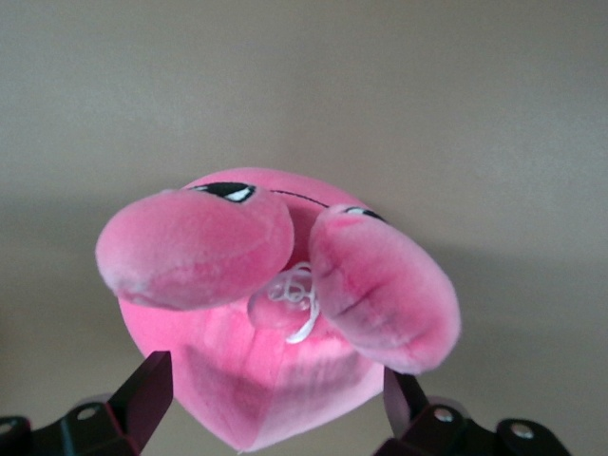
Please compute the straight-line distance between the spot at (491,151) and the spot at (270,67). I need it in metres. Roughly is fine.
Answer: 0.18
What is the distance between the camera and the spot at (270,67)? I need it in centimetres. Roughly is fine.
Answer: 27
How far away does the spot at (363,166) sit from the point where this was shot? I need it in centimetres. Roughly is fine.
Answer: 28
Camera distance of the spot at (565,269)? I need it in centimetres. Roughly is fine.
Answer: 29
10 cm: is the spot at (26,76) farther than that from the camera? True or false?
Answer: True.
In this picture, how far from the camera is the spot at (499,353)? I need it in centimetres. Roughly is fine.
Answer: 29
